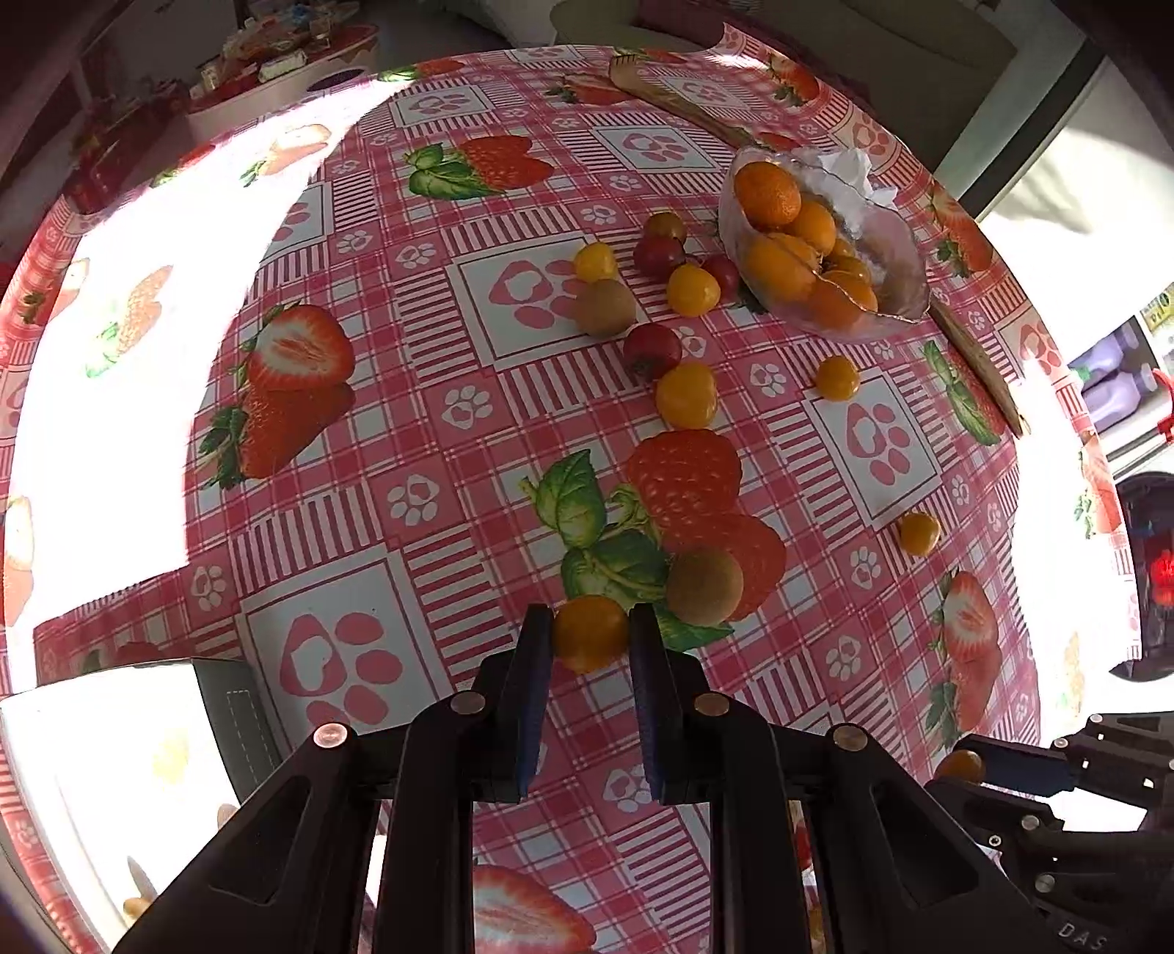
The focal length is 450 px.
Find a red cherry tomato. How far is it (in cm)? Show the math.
Pixel: (650, 346)
Edge pixels: (623, 349), (682, 354)
Apparent size = √((682 - 623)² + (354 - 349)²) = 59 px
Real size ≈ 2.3 cm
Depth = focal length × real size / apparent size = 450 × 2.3 / 59 = 17.5 cm
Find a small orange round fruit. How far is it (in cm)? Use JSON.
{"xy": [768, 190], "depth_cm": 16.9}
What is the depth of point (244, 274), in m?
0.17
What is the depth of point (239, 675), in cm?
11.3
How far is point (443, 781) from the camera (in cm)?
5.8
